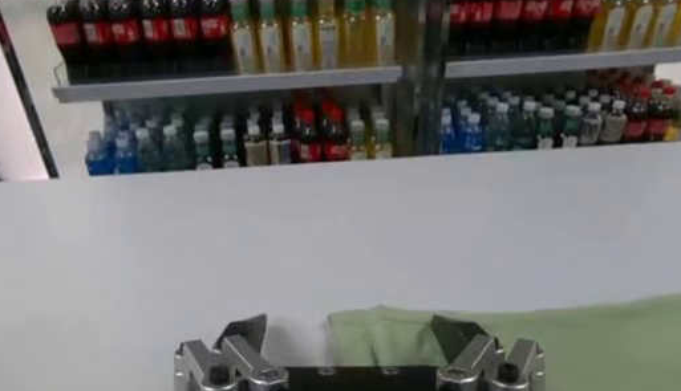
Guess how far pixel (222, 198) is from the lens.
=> 35.7cm
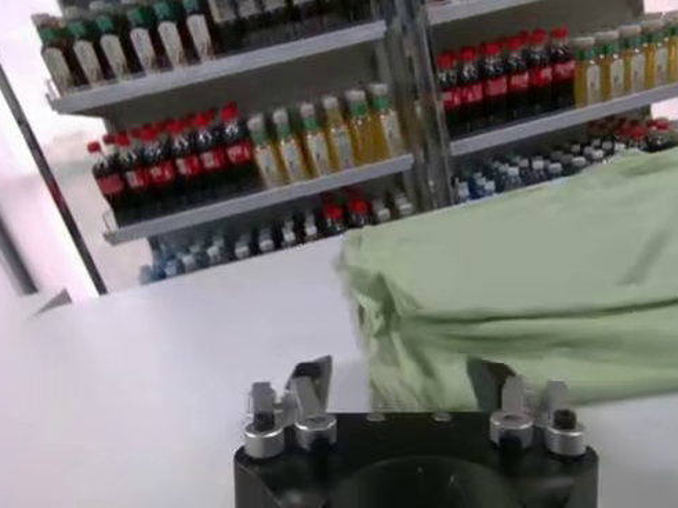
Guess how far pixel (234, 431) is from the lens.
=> 26.4cm
